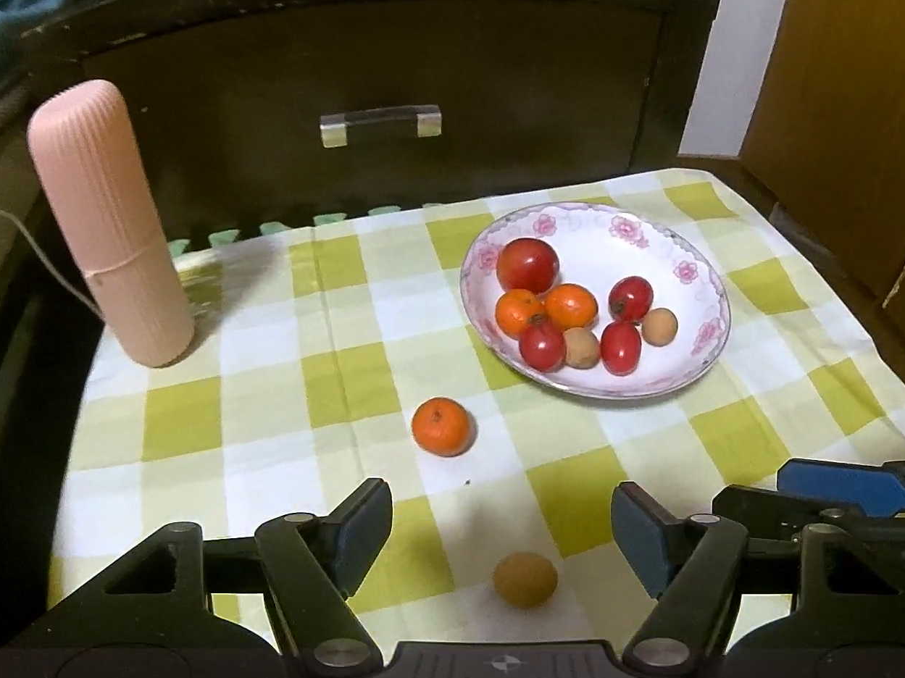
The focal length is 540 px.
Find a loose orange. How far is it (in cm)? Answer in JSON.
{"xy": [442, 427], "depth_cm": 28.4}
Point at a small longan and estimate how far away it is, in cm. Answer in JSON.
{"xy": [525, 579], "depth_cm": 24.1}
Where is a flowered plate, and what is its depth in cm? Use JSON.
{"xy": [652, 233], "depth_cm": 39.5}
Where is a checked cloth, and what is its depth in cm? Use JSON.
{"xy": [290, 349], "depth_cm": 33.5}
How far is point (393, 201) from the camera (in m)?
0.43
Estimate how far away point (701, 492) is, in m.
0.30
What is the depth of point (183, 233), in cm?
38.6
